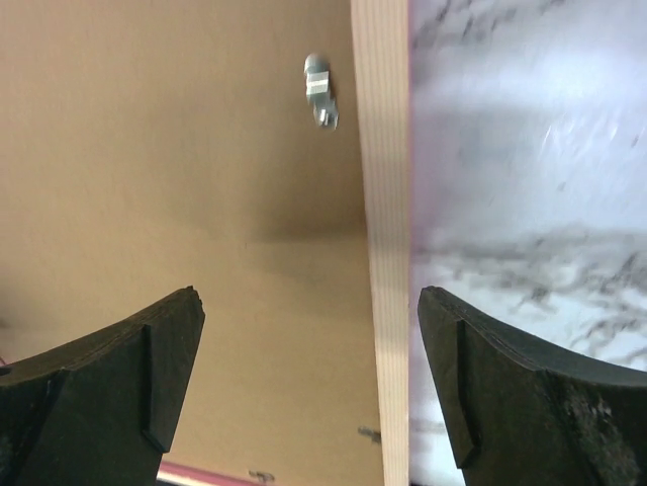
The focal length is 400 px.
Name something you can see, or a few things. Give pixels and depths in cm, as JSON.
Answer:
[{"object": "board", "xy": [183, 152], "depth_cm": 17.1}]

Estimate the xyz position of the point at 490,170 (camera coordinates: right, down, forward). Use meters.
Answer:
(0.059, -0.027, 0.141)

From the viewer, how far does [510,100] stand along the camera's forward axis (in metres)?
0.127

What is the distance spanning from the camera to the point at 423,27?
0.398ft

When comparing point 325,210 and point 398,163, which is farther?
point 325,210

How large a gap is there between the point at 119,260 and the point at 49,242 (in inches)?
1.89

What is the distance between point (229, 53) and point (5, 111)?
0.124 meters

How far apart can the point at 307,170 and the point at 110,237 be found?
127 millimetres

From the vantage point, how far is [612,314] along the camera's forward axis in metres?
0.161

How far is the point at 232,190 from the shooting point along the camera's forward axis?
17.2 centimetres

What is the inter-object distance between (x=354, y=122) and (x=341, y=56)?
22 mm

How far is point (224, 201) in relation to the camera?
176 millimetres

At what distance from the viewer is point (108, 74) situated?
15.9 cm

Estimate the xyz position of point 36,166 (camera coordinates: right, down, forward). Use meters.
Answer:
(-0.146, -0.040, 0.198)

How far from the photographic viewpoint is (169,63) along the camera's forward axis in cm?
15.0

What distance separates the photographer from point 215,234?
183mm

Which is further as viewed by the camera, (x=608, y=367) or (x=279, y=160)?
(x=279, y=160)
